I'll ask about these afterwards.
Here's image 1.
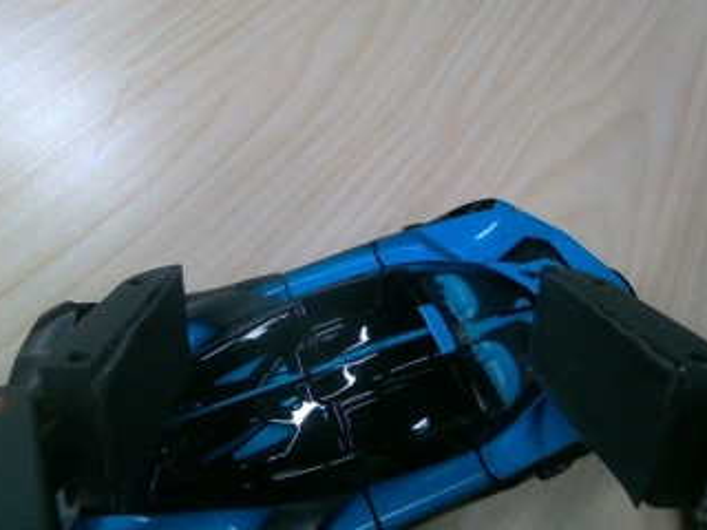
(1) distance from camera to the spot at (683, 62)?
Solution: ~21.8 cm.
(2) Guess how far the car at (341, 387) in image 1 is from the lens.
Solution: ~8.7 cm.
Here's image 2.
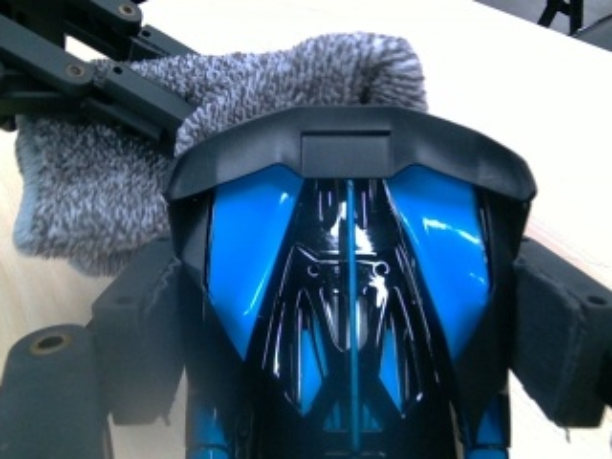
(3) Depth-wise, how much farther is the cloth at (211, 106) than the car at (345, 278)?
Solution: ~4.8 cm.
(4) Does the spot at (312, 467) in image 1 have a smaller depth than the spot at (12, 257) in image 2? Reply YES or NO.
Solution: YES.
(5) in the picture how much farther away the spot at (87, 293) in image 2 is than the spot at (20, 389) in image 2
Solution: ~19.7 cm.
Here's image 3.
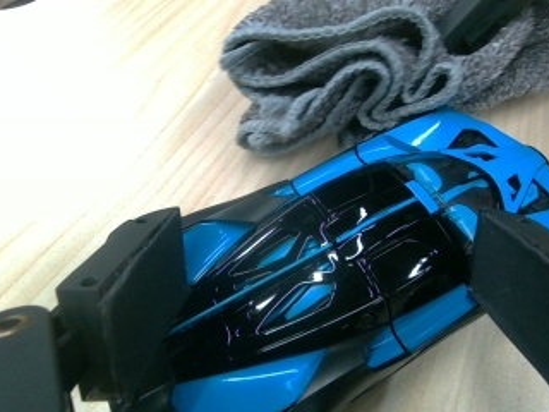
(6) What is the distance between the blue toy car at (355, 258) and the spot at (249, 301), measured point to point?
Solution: ~3.0 cm.
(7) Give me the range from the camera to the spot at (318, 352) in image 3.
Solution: ~9.2 cm.
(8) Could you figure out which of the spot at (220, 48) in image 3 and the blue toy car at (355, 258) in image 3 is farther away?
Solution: The spot at (220, 48) in image 3.
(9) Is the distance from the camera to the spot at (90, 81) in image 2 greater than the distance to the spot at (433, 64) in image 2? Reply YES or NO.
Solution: NO.
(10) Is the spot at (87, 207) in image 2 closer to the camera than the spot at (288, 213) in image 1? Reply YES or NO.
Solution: YES.
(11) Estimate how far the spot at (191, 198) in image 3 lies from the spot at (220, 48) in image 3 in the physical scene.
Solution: ~9.4 cm.
